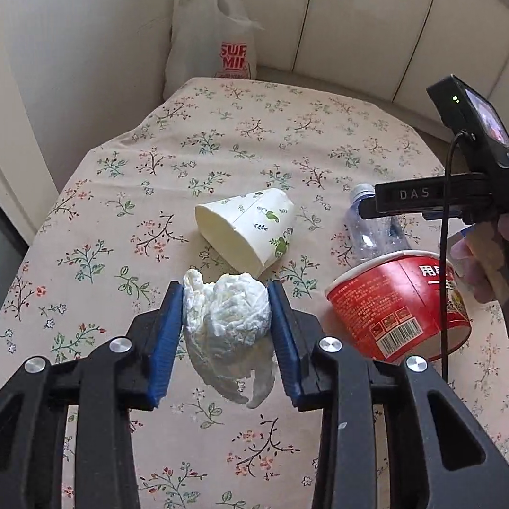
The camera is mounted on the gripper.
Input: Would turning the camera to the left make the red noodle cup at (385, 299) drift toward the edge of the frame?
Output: Yes.
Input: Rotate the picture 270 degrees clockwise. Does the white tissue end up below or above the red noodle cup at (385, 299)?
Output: Below.
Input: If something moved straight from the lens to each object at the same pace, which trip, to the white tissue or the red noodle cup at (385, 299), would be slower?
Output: The red noodle cup.
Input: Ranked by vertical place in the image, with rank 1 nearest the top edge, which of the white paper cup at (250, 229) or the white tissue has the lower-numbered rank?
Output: The white paper cup.
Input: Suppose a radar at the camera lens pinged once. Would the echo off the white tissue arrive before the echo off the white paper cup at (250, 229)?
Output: Yes.
